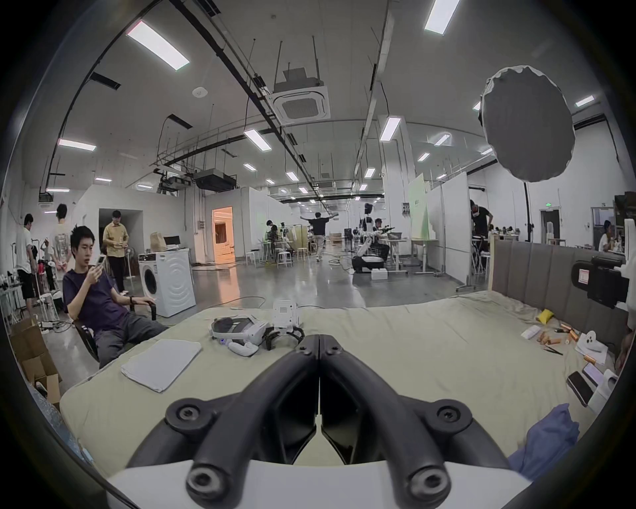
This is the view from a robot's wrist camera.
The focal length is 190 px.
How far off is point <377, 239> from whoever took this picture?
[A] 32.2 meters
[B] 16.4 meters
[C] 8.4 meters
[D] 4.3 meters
[D]
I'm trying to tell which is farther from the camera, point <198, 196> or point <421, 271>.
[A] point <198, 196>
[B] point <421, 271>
[A]
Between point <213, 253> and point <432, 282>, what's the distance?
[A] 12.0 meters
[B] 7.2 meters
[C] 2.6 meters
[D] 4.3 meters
[B]
